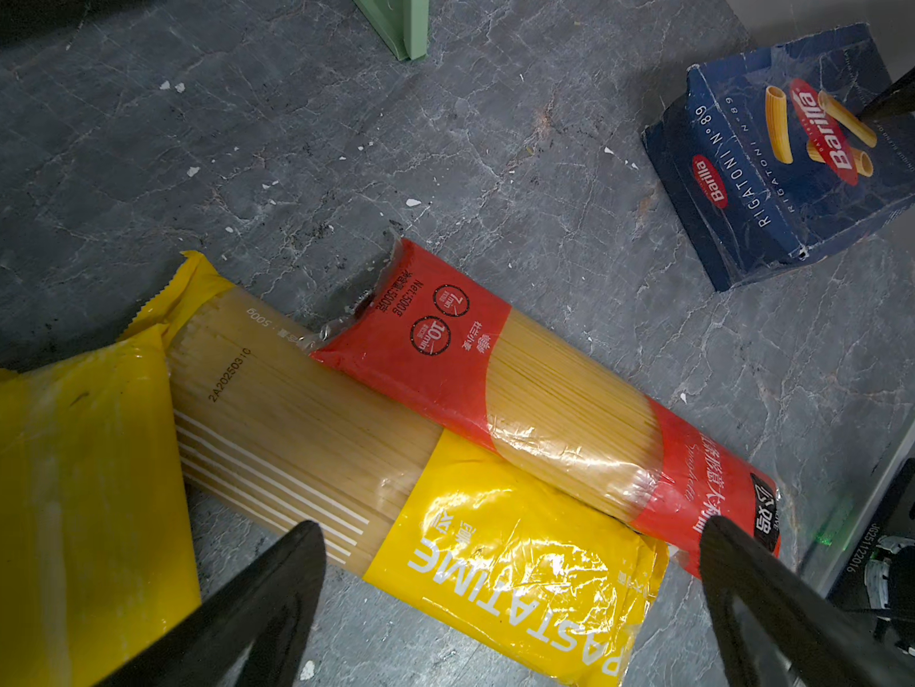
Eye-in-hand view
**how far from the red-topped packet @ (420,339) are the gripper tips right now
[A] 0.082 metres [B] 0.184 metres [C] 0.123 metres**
[C] 0.123 metres

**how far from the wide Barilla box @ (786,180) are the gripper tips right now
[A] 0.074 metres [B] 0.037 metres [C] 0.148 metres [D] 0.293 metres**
[D] 0.293 metres

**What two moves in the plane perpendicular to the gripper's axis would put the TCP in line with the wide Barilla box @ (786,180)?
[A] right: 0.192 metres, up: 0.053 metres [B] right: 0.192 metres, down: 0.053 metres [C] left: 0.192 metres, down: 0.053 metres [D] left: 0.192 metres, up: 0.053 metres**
[A] right: 0.192 metres, up: 0.053 metres

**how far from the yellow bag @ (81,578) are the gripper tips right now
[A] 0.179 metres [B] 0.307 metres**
[A] 0.179 metres

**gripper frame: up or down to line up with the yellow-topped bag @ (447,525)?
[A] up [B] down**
[B] down

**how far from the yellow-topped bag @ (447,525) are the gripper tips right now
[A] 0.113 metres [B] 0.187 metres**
[A] 0.113 metres

